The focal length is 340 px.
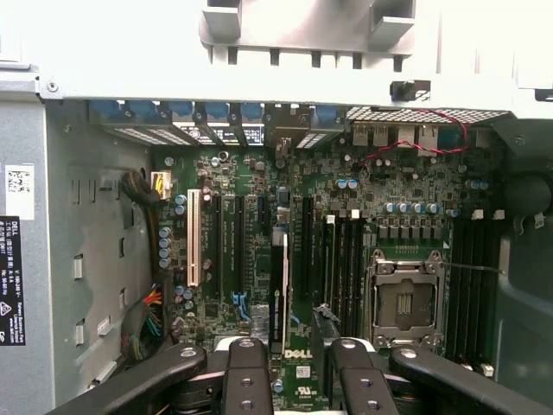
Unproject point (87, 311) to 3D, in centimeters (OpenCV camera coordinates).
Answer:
(-11.3, 6.0, 20.3)

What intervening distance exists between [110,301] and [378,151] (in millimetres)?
233

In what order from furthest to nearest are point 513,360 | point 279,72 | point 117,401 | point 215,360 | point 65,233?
point 513,360, point 65,233, point 279,72, point 215,360, point 117,401

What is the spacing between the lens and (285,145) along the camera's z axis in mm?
270

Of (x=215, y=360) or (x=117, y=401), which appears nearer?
(x=117, y=401)

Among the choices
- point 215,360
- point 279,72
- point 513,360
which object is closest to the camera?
point 215,360

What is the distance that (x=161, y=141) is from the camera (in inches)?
10.63

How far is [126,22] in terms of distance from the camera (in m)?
0.312

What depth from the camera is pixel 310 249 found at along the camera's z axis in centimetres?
31.0

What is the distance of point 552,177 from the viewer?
266mm

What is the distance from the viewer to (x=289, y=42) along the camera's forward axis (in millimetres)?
318

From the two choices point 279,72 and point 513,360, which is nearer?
point 279,72

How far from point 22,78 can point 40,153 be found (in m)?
0.034

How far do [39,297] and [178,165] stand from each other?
16.7cm

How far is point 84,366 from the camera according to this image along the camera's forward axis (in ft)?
0.652

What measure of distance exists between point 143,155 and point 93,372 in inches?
6.64

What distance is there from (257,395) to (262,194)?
0.789ft

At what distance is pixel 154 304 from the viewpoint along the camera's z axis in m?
0.286

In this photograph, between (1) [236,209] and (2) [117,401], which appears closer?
(2) [117,401]

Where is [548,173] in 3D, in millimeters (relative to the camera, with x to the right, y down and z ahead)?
(217, -30, 268)

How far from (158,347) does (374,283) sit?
19.6cm

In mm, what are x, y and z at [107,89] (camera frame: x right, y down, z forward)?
(-78, -56, 155)

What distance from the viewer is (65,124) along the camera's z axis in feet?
0.576
